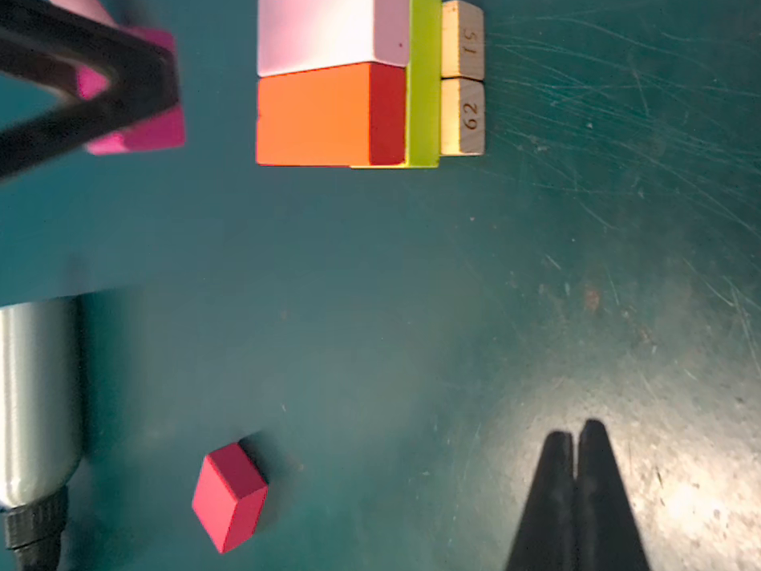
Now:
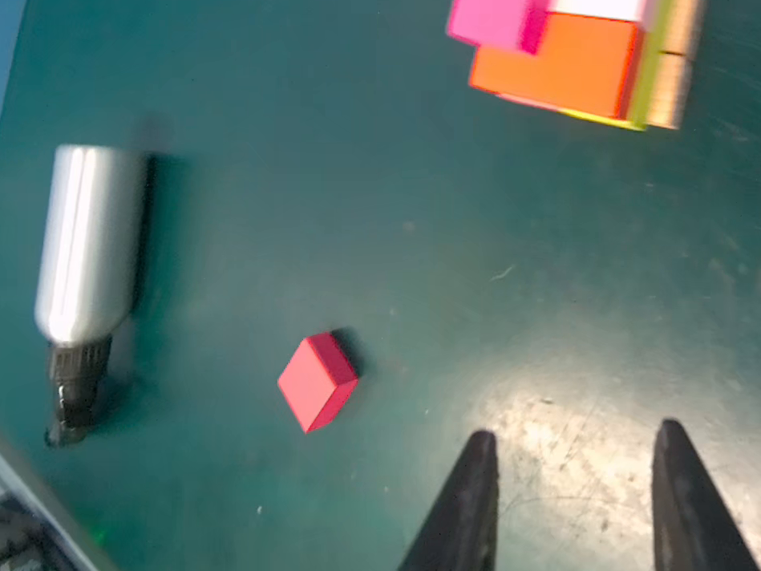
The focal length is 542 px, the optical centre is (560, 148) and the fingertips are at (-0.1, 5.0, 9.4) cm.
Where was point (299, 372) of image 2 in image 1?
[207, 491]
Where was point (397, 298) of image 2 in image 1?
[284, 393]
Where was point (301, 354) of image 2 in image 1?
[205, 473]
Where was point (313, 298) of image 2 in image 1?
[222, 409]
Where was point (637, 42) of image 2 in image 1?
[385, 79]
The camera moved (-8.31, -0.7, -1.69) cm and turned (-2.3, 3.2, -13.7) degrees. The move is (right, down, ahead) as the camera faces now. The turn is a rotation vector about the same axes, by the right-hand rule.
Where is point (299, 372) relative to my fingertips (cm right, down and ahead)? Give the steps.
In image 1: (207, 491)
Lens distortion: small
Corrected for the turn = (207, 491) rotated by (2.3, -3.2, 13.7) degrees = (99, 377)
Parallax in x = 99 − 299 = -200 px
Pixels from centre = 99 − 560 = -461 px
Depth = (focal length × move right − pixels from centre × move ahead) / parallax = (542 × (-8.31) − (-461) × (-1.69)) / (-200) = (-4504.02 − 779.09) / (-200) = -5283.11 / (-200) = 26.4 cm
Right of the camera ≈ -12.7 cm
Down from the camera ≈ 10.2 cm
From the fingertips = (right, down, depth) − fingertips = (-12.7, 10.2, 26.4) − (-0.1, 5.0, 9.4) = (-12.6, 5.2, 17.0) cm
Between the fingers? no
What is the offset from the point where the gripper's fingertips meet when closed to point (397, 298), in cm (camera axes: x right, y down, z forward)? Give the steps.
In image 1: (284, 393)
Lens distortion: small
Corrected for the turn = (284, 393) rotated by (2.3, -3.2, 13.7) degrees = (200, 298)
Parallax in x = 200 − 397 = -197 px
Pixels from centre = 200 − 560 = -360 px
Depth = (focal length × move right − pixels from centre × move ahead) / parallax = (542 × (-8.31) − (-360) × (-1.69)) / (-197) = (-4504.02 − 608.4) / (-197) = -5112.42 / (-197) = 26.0 cm
Right of the camera ≈ -7.8 cm
Down from the camera ≈ 6.7 cm
From the fingertips = (right, down, depth) − fingertips = (-7.8, 6.7, 26.0) − (-0.1, 5.0, 9.4) = (-7.7, 1.7, 16.6) cm
Between the fingers? no
